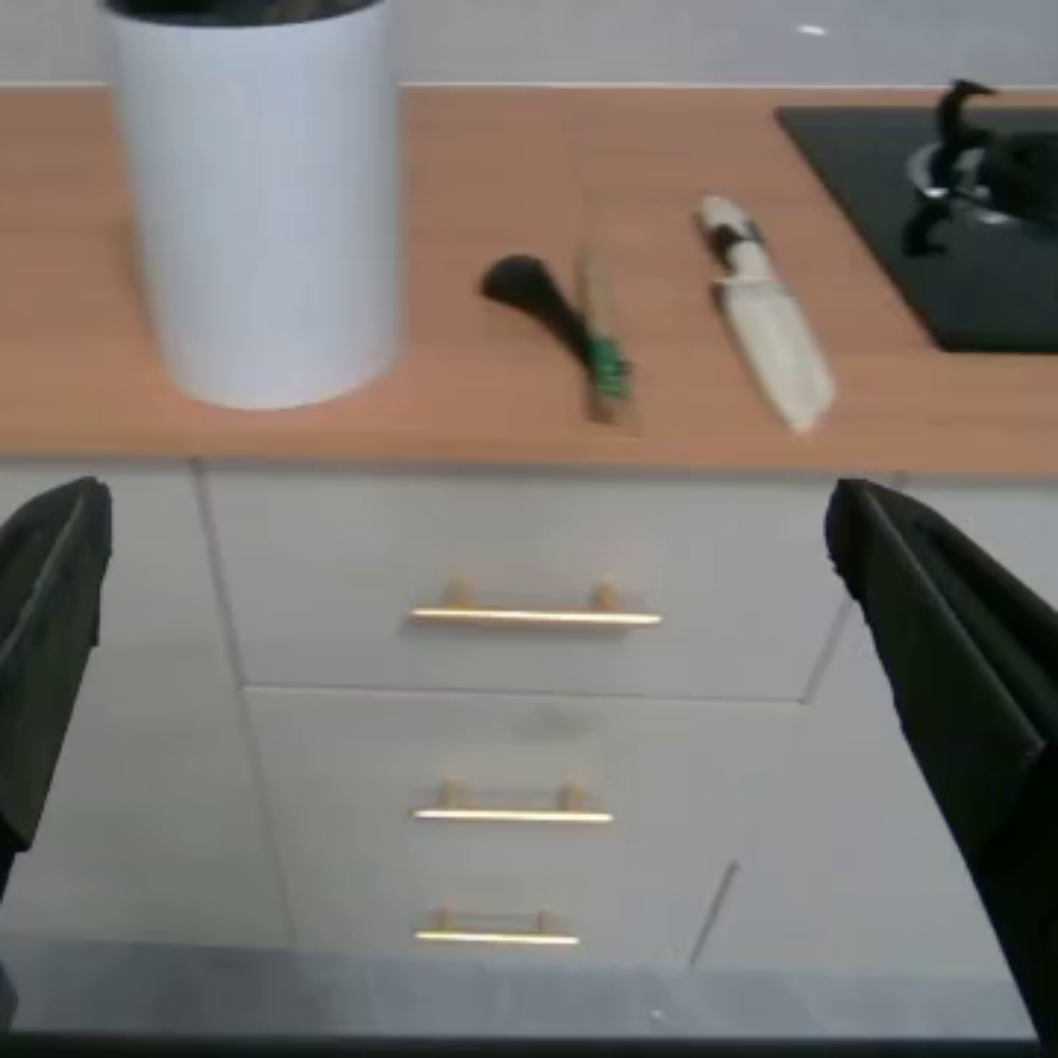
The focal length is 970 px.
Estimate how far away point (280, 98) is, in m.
0.410
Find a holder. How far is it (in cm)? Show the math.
Pixel: (251, 192)
Edge pixels: (136, 207), (397, 199)
Apparent size = √((397 - 136)² + (207 - 199)²) = 261 px
Actual size ≈ 12.7 cm
Distance = focal length · actual size / apparent size = 970 · 12.7 / 261 = 47.2 cm
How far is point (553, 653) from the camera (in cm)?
65.3
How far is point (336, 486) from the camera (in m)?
0.546
